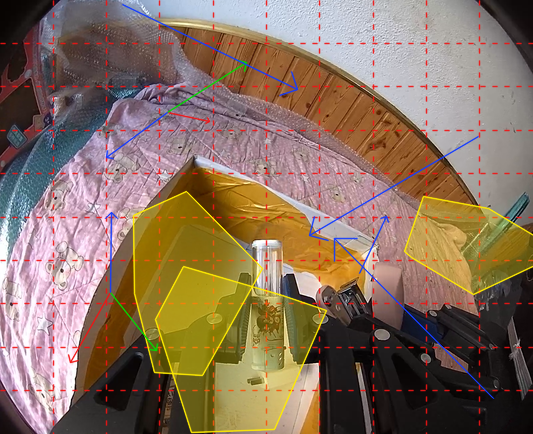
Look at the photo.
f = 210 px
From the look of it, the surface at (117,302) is 12 cm from the camera.
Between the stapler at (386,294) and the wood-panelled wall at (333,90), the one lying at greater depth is the wood-panelled wall.
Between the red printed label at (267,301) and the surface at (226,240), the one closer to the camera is the red printed label at (267,301).
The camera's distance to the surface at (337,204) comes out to 43 cm.
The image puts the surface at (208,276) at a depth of 24 cm.
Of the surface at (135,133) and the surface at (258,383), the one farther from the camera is the surface at (135,133).
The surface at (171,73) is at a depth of 36 cm.
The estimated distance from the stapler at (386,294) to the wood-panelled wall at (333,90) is 50 cm.
